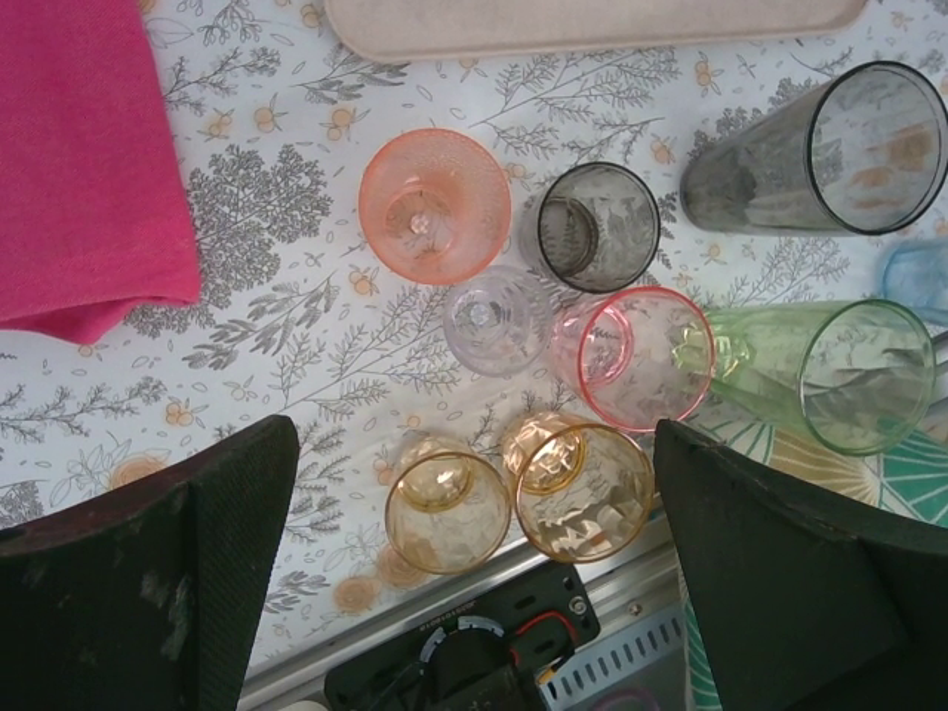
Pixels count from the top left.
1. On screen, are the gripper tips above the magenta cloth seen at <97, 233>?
no
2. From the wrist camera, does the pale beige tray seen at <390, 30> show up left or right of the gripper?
left
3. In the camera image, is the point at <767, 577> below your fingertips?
yes
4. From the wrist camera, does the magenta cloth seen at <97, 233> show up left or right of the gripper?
left
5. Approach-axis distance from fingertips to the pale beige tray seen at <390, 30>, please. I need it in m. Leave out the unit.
0.309
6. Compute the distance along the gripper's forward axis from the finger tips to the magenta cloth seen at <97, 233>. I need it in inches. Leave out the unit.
6.9
